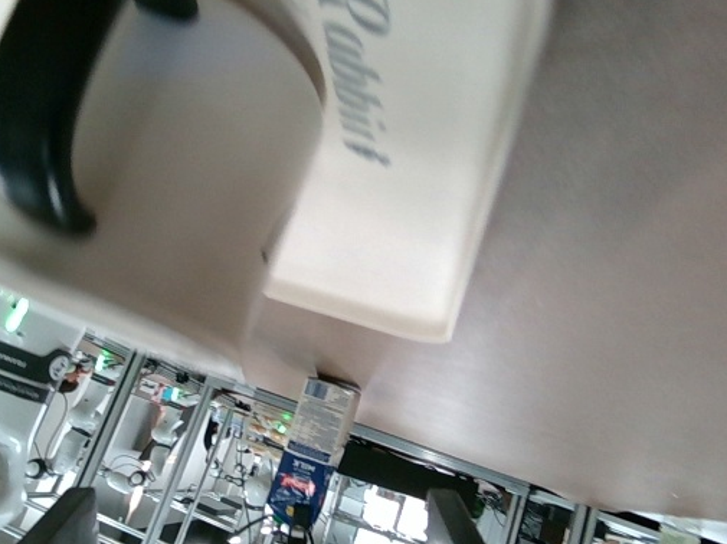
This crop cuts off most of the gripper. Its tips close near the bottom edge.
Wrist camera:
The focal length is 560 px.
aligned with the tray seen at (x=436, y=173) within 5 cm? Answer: no
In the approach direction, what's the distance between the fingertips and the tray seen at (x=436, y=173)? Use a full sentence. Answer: Depth-wise, along the approach, the tray seen at (x=436, y=173) lies in front of the fingers by 3.5 cm.
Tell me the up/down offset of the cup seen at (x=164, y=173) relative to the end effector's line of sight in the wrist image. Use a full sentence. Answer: In the tool frame, the up-or-down offset from the tool line to the cup seen at (x=164, y=173) is 9.6 cm up.
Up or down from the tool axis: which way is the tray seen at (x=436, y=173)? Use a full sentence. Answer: In the gripper's frame, pointing straight at the tray seen at (x=436, y=173) requires the gripper to move up.
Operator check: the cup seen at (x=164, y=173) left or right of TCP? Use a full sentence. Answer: The cup seen at (x=164, y=173) lies to the gripper's left.
